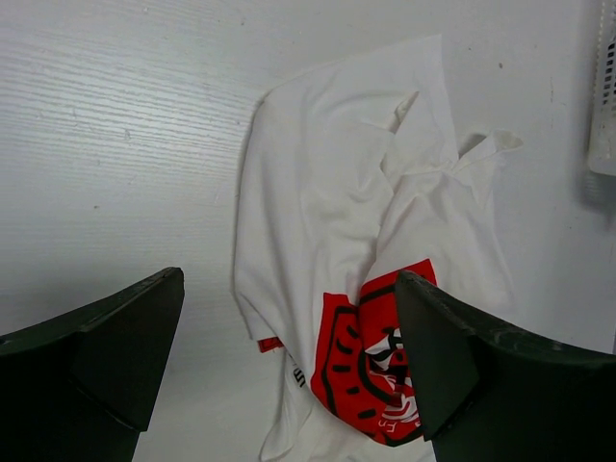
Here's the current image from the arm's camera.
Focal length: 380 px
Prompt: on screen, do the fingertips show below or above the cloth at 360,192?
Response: below

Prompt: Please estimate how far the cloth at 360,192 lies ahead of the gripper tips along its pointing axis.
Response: 16.1 centimeters

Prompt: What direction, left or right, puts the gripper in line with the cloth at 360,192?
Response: right

